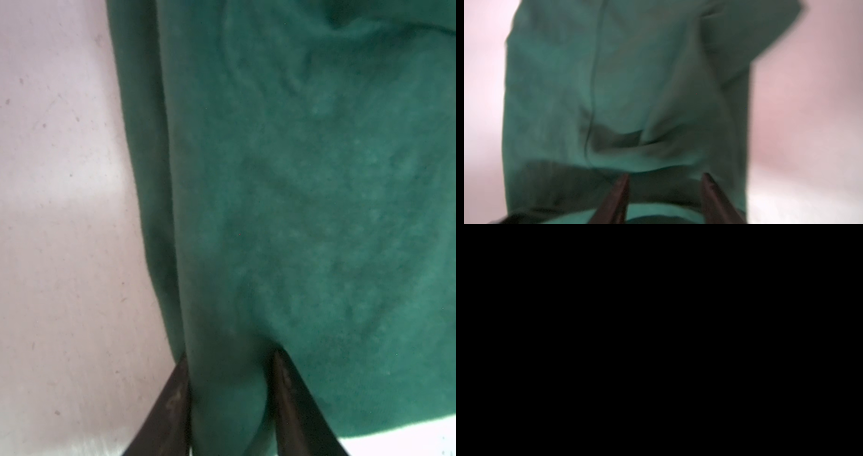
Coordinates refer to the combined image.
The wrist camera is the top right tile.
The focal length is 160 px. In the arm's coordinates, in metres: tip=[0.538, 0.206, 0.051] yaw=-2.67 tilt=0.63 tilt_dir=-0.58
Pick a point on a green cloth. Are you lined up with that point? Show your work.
Green cloth: pixel (617, 62)
Going straight down, the gripper lands at: (672, 168)
Gap right in the picture ≈ -0.047 m
Gap up in the picture ≈ 0.077 m
Picture right, in the arm's axes = (cos(yaw), sin(yaw)) = (cos(-2.67), sin(-2.67)) = (-0.891, -0.454)
Picture up, in the arm's axes = (-sin(yaw), cos(yaw)) = (0.454, -0.891)
Move = gap right × picture right + gap up × picture up = -0.047 × (-0.891, -0.454) + 0.077 × (0.454, -0.891) = (0.077, -0.047) m
Target = tip + move = (0.538, 0.206) + (0.077, -0.047) = (0.615, 0.159) m
Length of the move = √(0.077² + (-0.047)²) = 0.090 m
Lined up (within 0.02 m)? 0.090 ≥ 0.02, so no
